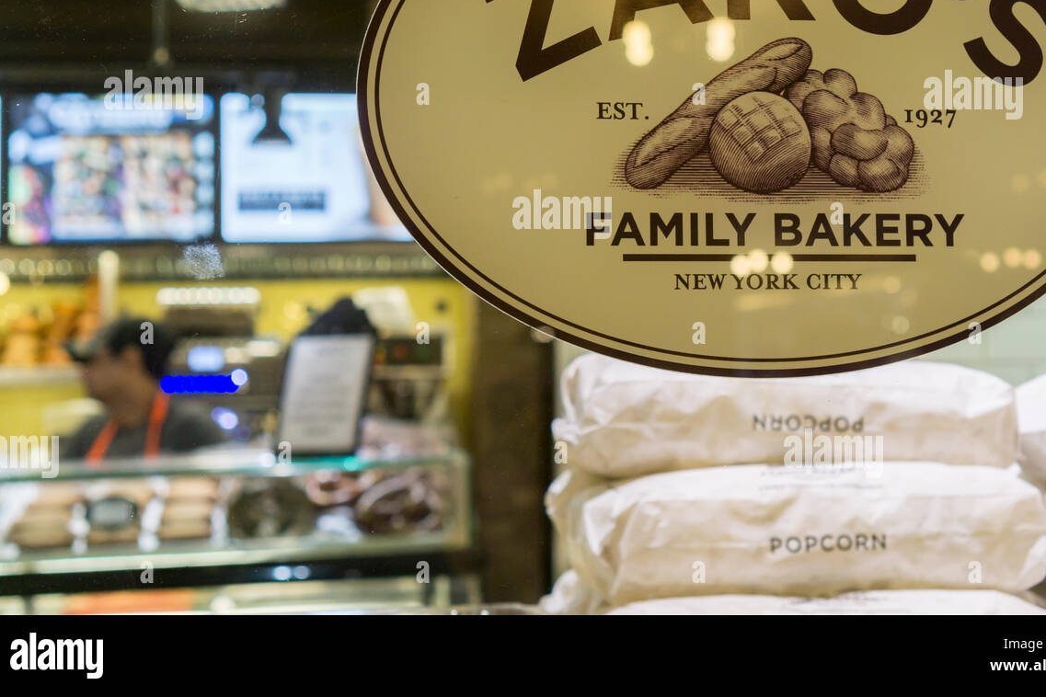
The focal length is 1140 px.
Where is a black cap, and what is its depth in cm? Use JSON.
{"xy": [130, 336], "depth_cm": 262.6}
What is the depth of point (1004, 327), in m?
2.603
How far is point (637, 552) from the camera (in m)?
2.599
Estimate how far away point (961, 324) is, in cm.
259.2
